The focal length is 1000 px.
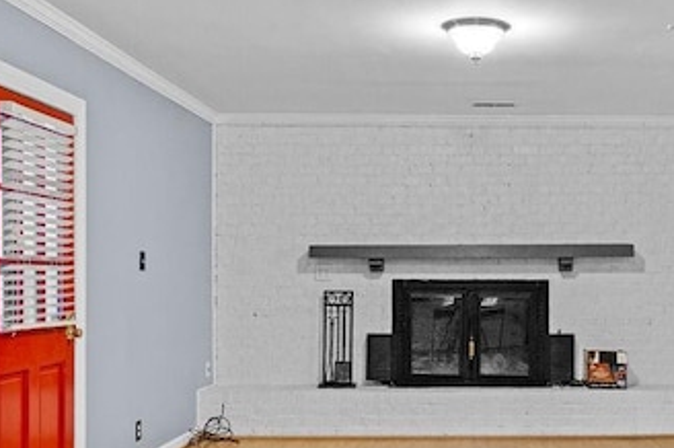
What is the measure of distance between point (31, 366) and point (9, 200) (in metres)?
0.80

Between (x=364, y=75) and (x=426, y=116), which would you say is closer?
(x=364, y=75)

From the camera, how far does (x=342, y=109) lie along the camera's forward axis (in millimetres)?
8055

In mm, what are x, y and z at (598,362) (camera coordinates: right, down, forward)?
(2102, 1114, 7817)

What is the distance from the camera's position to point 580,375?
8.01 meters

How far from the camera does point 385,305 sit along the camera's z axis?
828 centimetres

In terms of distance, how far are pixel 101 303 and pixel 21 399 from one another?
3.57 feet

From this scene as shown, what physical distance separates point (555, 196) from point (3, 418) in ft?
16.3

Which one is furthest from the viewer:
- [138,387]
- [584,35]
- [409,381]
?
[409,381]

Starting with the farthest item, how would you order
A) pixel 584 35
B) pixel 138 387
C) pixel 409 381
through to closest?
pixel 409 381 → pixel 138 387 → pixel 584 35

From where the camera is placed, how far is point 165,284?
7.04 meters

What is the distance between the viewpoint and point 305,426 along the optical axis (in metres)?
7.82

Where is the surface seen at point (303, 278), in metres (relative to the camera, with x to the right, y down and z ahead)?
(-0.27, 0.45, 8.36)

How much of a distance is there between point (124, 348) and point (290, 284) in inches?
93.1

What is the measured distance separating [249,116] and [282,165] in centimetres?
47

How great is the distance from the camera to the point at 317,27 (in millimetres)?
5355

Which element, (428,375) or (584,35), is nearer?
(584,35)

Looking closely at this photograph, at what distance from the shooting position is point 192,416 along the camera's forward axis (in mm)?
7726

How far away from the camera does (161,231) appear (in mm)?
6959

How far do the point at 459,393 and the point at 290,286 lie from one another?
168 cm

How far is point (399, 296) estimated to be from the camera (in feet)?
26.9

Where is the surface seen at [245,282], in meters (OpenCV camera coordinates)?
(-0.74, 0.49, 8.38)
